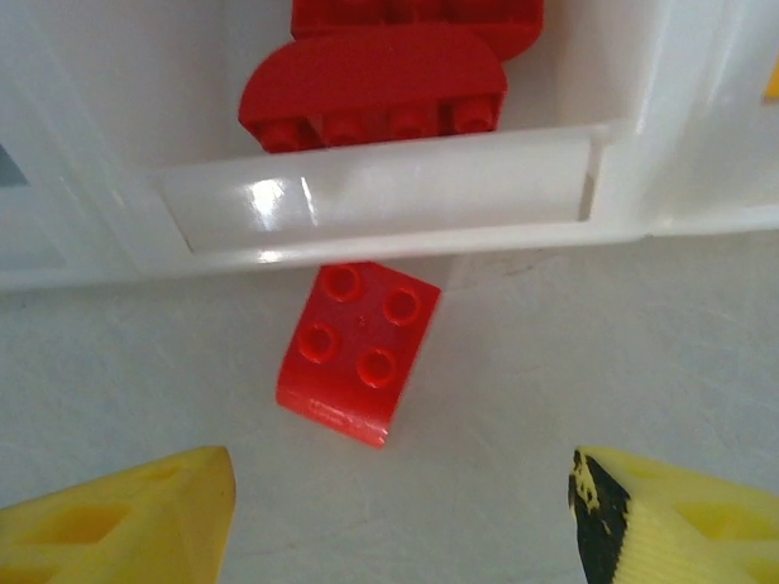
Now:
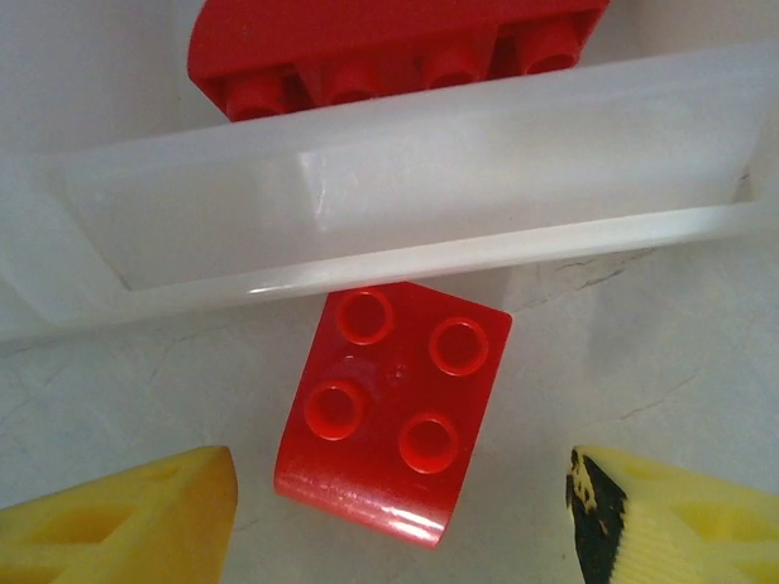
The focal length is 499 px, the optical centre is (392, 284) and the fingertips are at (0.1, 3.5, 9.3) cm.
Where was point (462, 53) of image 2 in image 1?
[414, 115]
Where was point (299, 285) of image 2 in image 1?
[302, 257]
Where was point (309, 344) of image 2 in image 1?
[305, 299]
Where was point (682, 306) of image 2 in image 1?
[574, 295]
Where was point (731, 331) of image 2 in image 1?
[609, 315]
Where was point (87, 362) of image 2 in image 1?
[152, 307]
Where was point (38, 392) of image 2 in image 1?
[116, 327]
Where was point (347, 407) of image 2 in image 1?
[327, 342]
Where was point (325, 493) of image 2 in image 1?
[308, 402]
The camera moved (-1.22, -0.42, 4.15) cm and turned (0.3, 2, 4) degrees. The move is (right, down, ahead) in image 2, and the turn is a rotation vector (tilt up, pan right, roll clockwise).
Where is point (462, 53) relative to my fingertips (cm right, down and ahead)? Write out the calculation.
In image 1: (414, 115)
Lens distortion: small
With the camera's turn undone = (414, 115) rotated by (-0.3, -2, -4) degrees = (385, 117)
Parallax in x = 385 - 462 = -77 px
Pixels from centre = 385 - 392 = -7 px
Depth = (focal length × move right - pixels from centre × move ahead) / parallax = (499 × (-1.22) - (-7) × 4.15) / (-77) = (-608.78 - (-29.05)) / (-77) = -579.73 / (-77) = 7.5 cm
Right of the camera = (x - centre x) × depth / focal length = (462 - 392) × 7.5 / 499 = 1.1 cm
Down from the camera = (y - centre y) × depth / focal length = (53 - 284) × 7.5 / 499 = -3.5 cm
From the fingertips = (right, down, depth) - fingertips = (1.1, -3.5, 7.5) - (0.1, 3.5, 9.3) = (1.0, -7.0, -1.8) cm
If I closed now, would that point be between the fingertips? no
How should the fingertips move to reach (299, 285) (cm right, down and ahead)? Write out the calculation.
In image 1: (302, 257)
Lens distortion: small
With the camera's turn undone = (302, 257) rotated by (-0.3, -2, -4) degrees = (282, 266)
Parallax in y = 266 - 285 = -19 px
Pixels from centre = 266 - 284 = -18 px
Depth = (focal length × move down - pixels from centre × move ahead) / parallax = (499 × (-0.42) - (-18) × 4.15) / (-19) = (-209.58 - (-74.7)) / (-19) = -134.88 / (-19) = 7.1 cm
Right of the camera = (x - centre x) × depth / focal length = (299 - 392) × 7.1 / 499 = -1.3 cm
Down from the camera = (y - centre y) × depth / focal length = (285 - 284) × 7.1 / 499 = 0.0 cm
From the fingertips = (right, down, depth) - fingertips = (-1.3, 0.0, 7.1) - (0.1, 3.5, 9.3) = (-1.4, -3.5, -2.2) cm
If I closed now, would that point be between the fingertips? no
